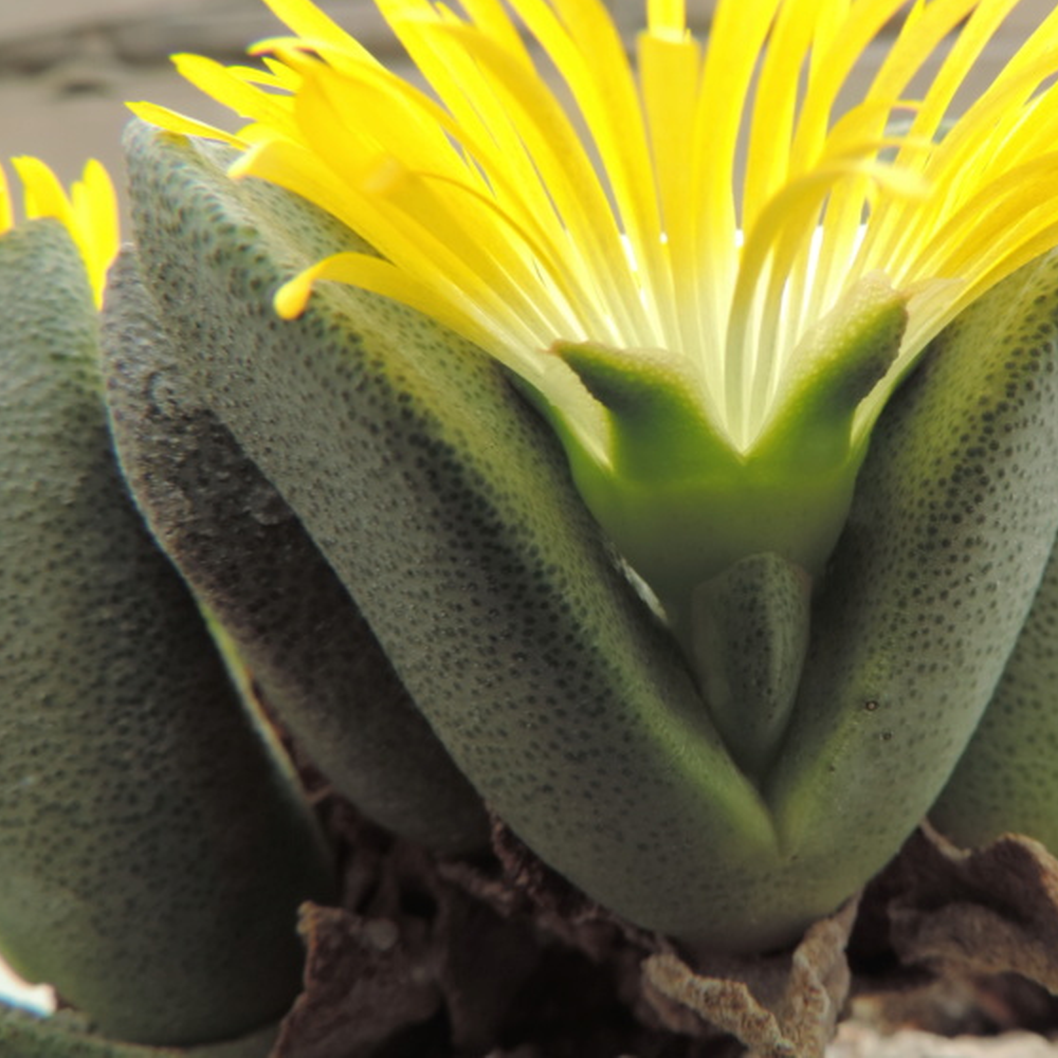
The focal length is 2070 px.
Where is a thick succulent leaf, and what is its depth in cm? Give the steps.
Pixel: (465, 554)
Opposite edges: (135, 127), (755, 935)
Apparent span = sqrt((755 - 135)**2 + (935 - 127)**2) = 1018 px
Actual span ~ 4.2 cm
Distance from the camera = focal length * actual span / apparent span = 2070 * 4.2 / 1018 = 8.5 cm
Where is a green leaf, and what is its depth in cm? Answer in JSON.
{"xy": [952, 545], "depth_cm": 8.9}
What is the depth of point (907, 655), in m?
0.09
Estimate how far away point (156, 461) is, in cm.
9.2
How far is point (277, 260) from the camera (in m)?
0.08
